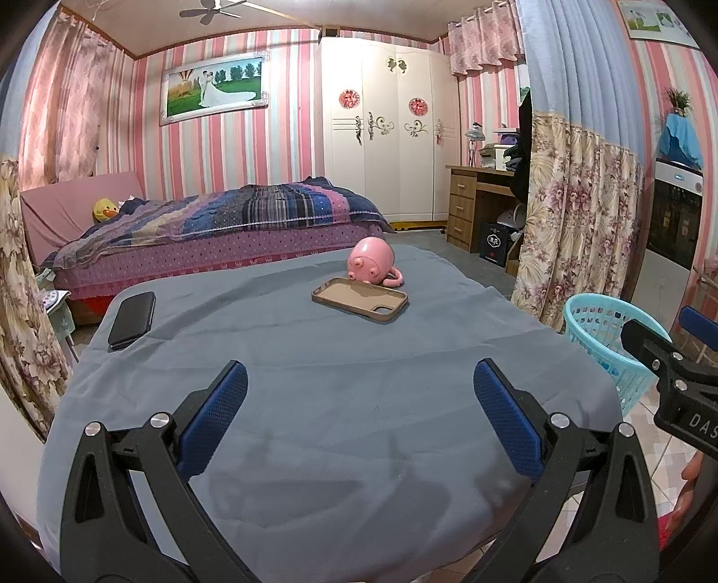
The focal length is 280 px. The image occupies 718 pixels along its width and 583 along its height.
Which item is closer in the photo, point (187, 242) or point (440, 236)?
point (187, 242)

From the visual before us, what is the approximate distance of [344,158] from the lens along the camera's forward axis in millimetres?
2507

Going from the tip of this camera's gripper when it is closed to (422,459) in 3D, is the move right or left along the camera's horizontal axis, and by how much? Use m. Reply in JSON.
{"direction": "right", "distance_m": 0.052}

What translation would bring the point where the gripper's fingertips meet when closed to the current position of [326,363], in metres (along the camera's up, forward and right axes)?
(-0.055, 0.176, -0.036)

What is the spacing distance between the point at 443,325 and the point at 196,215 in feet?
4.49

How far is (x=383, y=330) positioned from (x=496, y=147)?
242.0cm

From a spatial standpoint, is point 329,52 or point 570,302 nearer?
point 570,302

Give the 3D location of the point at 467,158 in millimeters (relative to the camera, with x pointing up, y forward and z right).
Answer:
(1418, 2693, 1210)

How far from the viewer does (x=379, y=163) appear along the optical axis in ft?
8.61

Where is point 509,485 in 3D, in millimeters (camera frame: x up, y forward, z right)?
(-161, 154, 121)

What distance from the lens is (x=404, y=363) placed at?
304 mm

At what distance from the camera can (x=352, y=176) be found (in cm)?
260.5

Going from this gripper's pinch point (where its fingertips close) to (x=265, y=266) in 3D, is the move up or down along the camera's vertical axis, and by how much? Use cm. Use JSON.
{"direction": "up", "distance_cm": 7.5}

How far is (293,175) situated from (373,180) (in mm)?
979

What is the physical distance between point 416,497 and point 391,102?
303.9 cm

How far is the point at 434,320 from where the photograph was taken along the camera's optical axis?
15.05 inches

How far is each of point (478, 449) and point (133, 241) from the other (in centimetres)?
156.5

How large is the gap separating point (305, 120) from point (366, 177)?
1080mm

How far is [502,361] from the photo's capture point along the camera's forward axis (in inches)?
11.54

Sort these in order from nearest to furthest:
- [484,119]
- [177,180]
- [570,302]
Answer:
[570,302]
[484,119]
[177,180]

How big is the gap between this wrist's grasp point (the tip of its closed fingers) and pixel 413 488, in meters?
0.13

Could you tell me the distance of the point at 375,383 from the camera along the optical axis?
0.908 ft

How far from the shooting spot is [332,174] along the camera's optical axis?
253.7cm

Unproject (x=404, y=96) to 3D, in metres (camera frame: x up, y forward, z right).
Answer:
(1.986, 2.395, 0.481)

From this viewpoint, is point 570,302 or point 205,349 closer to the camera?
point 205,349

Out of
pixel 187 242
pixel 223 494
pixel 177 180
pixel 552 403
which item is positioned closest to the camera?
pixel 223 494

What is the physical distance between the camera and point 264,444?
0.670ft
